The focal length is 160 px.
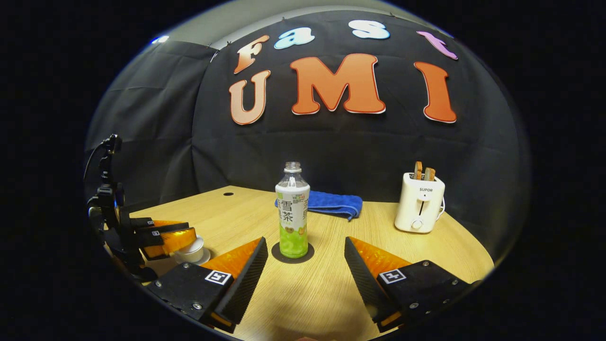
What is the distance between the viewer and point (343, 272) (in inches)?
8.41

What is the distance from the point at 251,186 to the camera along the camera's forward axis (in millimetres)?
728

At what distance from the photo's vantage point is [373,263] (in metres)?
0.086

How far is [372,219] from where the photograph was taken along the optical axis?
0.420 meters

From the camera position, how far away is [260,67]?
0.551 metres

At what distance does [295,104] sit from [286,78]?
0.159m

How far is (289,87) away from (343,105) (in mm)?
245

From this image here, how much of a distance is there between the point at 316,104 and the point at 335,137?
0.507ft

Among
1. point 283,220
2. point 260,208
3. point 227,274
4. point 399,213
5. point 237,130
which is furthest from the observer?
point 237,130

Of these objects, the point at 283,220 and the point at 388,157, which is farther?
the point at 388,157

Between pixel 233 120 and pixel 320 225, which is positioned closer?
pixel 320 225

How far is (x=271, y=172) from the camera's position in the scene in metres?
0.653

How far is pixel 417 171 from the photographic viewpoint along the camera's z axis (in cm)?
33.2

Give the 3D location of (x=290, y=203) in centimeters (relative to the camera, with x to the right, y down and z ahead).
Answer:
(-2.1, 5.0, 22.9)

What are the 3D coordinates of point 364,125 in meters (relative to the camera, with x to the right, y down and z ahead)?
(0.198, -0.187, 0.451)

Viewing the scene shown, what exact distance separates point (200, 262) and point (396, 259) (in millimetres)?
301

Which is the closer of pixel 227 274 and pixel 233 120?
pixel 227 274

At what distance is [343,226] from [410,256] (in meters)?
0.215

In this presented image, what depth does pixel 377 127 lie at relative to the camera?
1.429 ft

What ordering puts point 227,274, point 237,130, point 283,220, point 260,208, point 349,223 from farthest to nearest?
1. point 237,130
2. point 260,208
3. point 349,223
4. point 283,220
5. point 227,274

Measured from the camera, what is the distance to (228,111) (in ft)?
2.172

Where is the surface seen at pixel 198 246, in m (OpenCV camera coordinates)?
(-0.183, 0.139, 0.184)

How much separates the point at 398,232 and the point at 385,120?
0.389 metres
